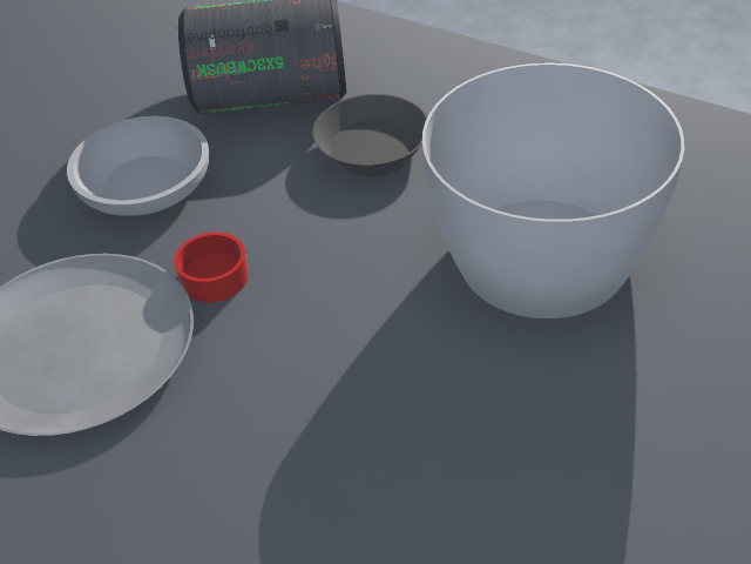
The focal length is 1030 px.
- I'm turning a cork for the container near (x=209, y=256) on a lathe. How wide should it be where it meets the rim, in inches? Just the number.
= 1.5
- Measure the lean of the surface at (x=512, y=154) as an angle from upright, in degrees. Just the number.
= 15
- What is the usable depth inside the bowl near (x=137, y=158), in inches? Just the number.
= 0.8
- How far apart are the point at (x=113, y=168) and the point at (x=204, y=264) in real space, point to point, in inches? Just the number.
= 5.0
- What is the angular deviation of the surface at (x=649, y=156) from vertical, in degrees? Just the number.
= 10
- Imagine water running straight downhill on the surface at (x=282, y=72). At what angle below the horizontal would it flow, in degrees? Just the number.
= 79
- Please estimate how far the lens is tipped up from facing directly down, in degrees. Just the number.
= 45
